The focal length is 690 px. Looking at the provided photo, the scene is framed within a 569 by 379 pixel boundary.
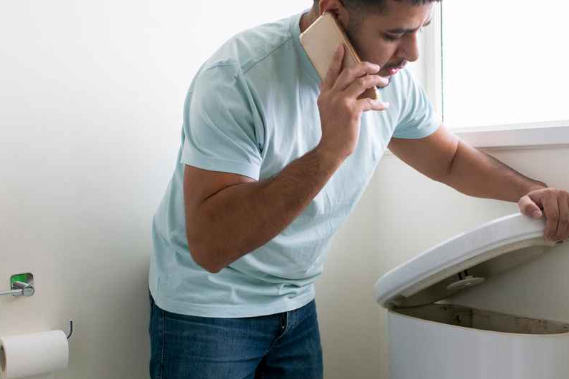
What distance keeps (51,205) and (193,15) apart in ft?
1.57

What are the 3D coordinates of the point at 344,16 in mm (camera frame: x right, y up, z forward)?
(93, 268, 1085)

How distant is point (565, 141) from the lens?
1213mm

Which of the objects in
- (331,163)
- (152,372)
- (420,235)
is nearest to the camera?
(331,163)

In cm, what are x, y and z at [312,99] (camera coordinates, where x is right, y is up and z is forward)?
(5, 15, 119)

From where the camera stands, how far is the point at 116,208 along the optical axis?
1.36m

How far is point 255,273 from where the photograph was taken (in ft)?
3.93

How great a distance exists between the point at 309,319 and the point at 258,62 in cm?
51

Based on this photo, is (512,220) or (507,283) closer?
(512,220)

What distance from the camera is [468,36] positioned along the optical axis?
168 centimetres

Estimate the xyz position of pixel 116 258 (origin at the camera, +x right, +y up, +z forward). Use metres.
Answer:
(-0.33, -0.13, 1.37)

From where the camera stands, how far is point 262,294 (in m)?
1.21

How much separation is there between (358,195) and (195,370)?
1.38 feet

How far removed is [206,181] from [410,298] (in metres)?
0.56

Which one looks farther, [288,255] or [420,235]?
[420,235]

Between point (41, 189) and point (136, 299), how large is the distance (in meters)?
0.29

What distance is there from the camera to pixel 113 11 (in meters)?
1.34

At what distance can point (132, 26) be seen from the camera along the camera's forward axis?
137 centimetres

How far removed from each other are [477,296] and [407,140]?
1.17ft

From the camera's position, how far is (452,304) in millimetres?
1448

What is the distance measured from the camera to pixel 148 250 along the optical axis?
1408 millimetres

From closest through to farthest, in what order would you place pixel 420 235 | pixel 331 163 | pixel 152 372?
pixel 331 163
pixel 152 372
pixel 420 235

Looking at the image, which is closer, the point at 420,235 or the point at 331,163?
the point at 331,163
